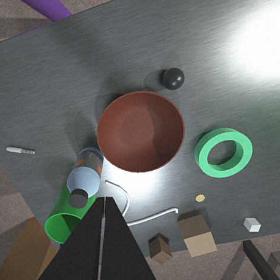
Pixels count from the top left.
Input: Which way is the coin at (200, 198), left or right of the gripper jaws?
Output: right
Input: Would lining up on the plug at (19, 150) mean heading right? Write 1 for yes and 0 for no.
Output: 0
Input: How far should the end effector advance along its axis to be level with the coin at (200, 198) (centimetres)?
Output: 24.2 centimetres
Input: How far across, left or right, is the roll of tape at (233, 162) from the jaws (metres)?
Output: right 0.275 metres
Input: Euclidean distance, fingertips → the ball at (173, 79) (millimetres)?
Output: 243 millimetres
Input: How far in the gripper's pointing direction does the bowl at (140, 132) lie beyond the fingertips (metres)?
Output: 0.242 metres
